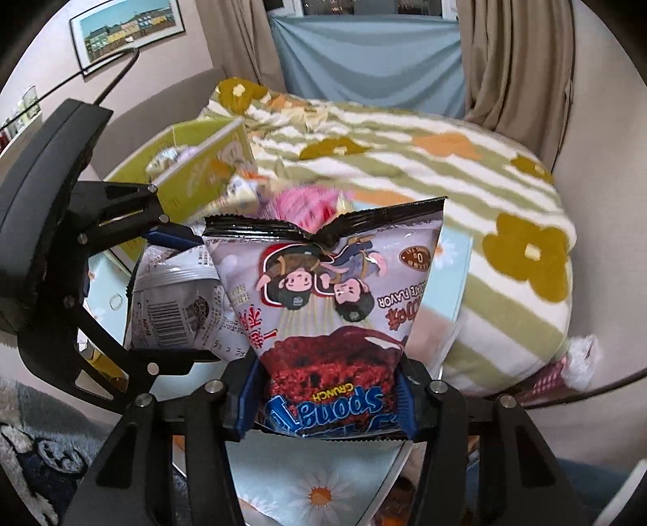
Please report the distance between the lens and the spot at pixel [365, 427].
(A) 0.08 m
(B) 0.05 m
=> A
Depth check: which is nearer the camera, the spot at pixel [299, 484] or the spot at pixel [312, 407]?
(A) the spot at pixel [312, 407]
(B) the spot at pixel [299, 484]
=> A
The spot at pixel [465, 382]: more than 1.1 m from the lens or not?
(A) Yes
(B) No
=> B
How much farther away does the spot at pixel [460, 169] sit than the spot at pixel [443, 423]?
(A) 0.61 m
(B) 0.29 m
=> A
